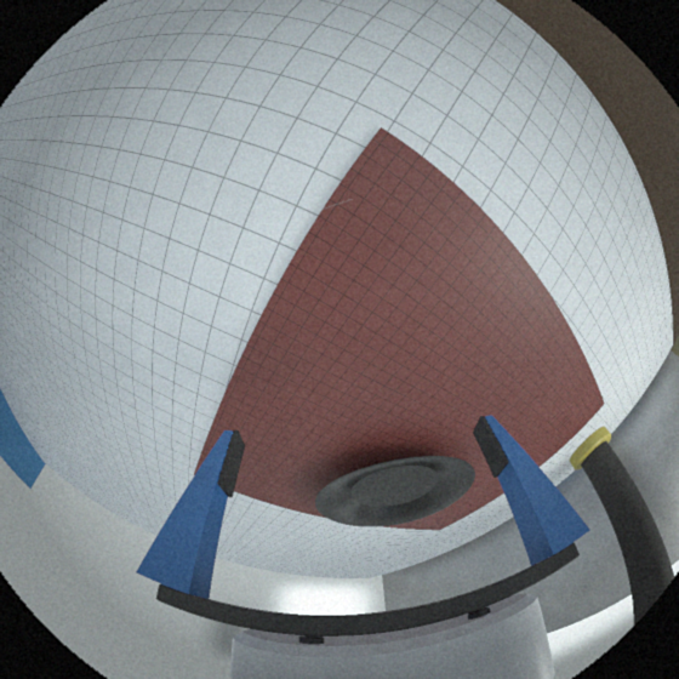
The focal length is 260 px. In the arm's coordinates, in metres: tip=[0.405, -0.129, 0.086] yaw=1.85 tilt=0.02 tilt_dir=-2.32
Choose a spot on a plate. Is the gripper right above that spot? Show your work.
Plate: pixel (395, 491)
Where the gripper would land: (353, 351)
Offset right in the image ≈ 0.048 m
Offset up in the image ≈ -0.179 m
Image right, in the arm's axes = (cos(yaw), sin(yaw)) = (cos(1.85), sin(1.85)) = (-0.276, 0.961)
Image up, in the arm's axes = (-sin(yaw), cos(yaw)) = (-0.961, -0.276)
Move = offset right * image right + offset up * image up = 0.048 * (-0.276, 0.961) + (-0.179) * (-0.961, -0.276) = (0.159, 0.096) m
New position = tip + move = (0.405, -0.129) + (0.159, 0.096) = (0.564, -0.033) m
Length of the move = sqrt(0.159^2 + 0.096^2) = 0.186 m
Lined up (within 0.02 m)? 0.186 >= 0.02, so no
